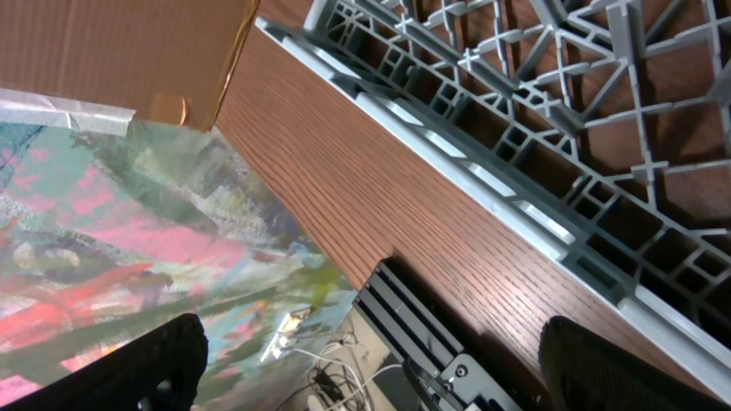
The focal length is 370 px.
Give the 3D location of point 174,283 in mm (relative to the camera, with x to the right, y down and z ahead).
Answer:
(-392, 156, 742)

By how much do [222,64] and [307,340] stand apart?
113.5 cm

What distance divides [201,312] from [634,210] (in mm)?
876

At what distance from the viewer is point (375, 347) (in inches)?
58.44

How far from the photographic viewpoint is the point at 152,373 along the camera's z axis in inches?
2.96

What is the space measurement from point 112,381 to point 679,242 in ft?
0.910

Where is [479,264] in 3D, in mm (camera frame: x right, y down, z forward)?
(91, 48, 307)

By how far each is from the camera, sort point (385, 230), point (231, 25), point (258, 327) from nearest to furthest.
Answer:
point (385, 230)
point (231, 25)
point (258, 327)

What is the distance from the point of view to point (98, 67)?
1.390 ft

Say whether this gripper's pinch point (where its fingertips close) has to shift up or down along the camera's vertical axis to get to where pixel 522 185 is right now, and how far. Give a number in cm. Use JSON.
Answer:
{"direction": "up", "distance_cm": 4.8}

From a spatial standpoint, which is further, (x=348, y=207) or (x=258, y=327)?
(x=258, y=327)

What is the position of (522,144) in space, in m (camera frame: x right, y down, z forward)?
(0.110, -0.045, 0.266)

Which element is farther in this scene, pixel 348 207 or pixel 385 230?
pixel 348 207

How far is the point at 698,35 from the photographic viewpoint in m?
0.206

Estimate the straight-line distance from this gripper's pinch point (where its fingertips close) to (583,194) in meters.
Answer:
0.209

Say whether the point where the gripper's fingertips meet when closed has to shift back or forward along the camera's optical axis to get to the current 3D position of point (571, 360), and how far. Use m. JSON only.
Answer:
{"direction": "back", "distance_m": 0.017}

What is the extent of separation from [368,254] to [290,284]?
72.0 cm

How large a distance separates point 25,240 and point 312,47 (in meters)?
0.499

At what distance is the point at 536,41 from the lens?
10.49 inches

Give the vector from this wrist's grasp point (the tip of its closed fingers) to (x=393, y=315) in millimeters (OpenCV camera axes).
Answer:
(23, 65, 241)

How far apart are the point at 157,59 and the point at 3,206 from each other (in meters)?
0.265

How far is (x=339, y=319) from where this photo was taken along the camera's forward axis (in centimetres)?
146.9

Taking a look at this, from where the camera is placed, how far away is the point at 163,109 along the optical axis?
49.9cm

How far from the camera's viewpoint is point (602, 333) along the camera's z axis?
0.253 m

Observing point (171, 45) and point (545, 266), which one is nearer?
point (545, 266)

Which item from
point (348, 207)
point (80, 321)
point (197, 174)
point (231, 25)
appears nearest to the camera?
point (348, 207)

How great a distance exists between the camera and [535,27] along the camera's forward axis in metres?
0.262
